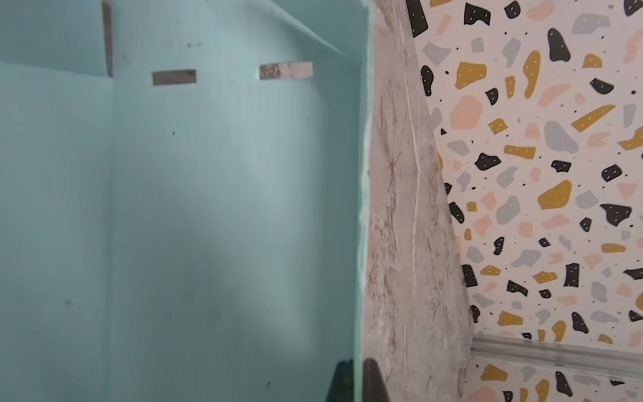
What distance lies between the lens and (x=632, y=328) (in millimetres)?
571

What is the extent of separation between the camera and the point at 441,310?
0.55 metres

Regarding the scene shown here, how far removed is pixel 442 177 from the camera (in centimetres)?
62.9

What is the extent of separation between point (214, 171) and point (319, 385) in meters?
0.08

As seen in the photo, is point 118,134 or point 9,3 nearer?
point 9,3

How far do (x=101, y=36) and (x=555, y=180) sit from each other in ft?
2.06

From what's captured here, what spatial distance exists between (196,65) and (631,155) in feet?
2.03

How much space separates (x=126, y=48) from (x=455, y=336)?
2.083 ft

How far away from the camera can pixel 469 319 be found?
0.69 metres

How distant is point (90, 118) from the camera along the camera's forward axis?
0.15 m

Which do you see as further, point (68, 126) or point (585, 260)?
point (585, 260)

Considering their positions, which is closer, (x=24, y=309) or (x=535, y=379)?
(x=24, y=309)

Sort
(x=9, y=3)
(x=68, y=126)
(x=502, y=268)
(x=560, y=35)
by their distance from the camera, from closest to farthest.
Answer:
(x=9, y=3) → (x=68, y=126) → (x=560, y=35) → (x=502, y=268)

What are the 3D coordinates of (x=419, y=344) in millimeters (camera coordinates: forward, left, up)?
(456, -138, -186)

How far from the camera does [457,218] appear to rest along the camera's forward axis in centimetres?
65.1

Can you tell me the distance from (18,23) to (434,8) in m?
0.53

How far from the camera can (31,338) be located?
0.14 m

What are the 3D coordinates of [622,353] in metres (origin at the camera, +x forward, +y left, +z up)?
(0.597, -0.586, -0.277)

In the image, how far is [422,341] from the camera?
0.47 m

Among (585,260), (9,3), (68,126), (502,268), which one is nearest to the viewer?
(9,3)

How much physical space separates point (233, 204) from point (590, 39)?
55.5 cm

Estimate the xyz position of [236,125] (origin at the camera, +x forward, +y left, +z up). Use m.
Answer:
(0.128, 0.031, 0.026)

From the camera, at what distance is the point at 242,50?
126 mm
